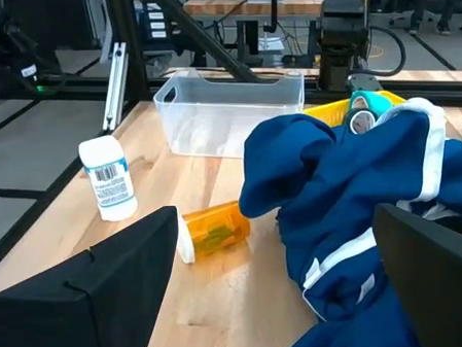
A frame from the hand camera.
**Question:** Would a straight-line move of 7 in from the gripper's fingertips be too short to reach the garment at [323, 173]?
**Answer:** no

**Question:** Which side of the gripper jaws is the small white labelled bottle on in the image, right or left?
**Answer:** left

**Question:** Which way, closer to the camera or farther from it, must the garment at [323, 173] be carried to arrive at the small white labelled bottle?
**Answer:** farther

